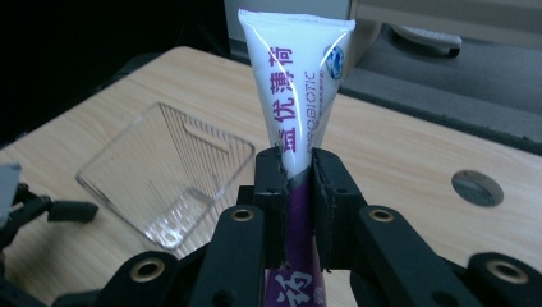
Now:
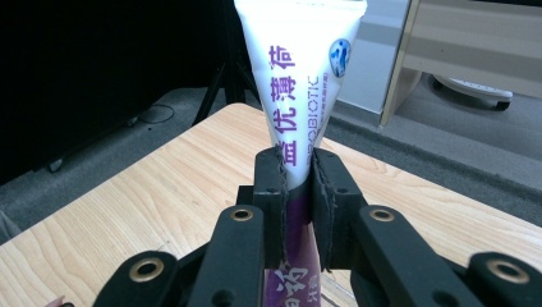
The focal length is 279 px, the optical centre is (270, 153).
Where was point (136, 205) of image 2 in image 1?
[87, 131]
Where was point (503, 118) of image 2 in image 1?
[453, 64]
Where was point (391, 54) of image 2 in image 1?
[345, 1]
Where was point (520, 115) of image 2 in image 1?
[469, 61]
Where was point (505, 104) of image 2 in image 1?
[456, 51]
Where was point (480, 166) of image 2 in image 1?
[429, 109]
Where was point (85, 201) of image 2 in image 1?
[41, 133]
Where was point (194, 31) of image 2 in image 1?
out of view
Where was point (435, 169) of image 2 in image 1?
hidden
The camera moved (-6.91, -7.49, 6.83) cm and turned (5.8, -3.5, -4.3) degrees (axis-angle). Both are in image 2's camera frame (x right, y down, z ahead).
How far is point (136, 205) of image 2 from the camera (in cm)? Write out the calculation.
In image 1: (87, 131)
Lens distortion: small
With the camera's turn undone = (87, 131) rotated by (-5.8, 3.5, 4.3) degrees = (112, 147)
Disparity in y = 147 - 205 = -58 px
Pixels from centre = 147 - 153 = -6 px
Depth = (focal length * move down - pixels from centre * move ahead) / disparity = (279 * (-7.49) - (-6) * 6.83) / (-58) = (-2089.71 - (-40.98)) / (-58) = -2048.73 / (-58) = 35.3 cm
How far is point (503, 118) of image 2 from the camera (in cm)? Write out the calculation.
In image 1: (453, 64)
Lens distortion: small
With the camera's turn undone = (453, 64) rotated by (-5.8, 3.5, 4.3) degrees = (479, 106)
Disparity in x = 479 - 503 = -24 px
Pixels from centre = 479 - 270 = 209 px
Depth = (focal length * move right - pixels from centre * move ahead) / disparity = (279 * (-6.91) - 209 * 6.83) / (-24) = (-1927.89 - 1427.47) / (-24) = -3355.36 / (-24) = 139.8 cm
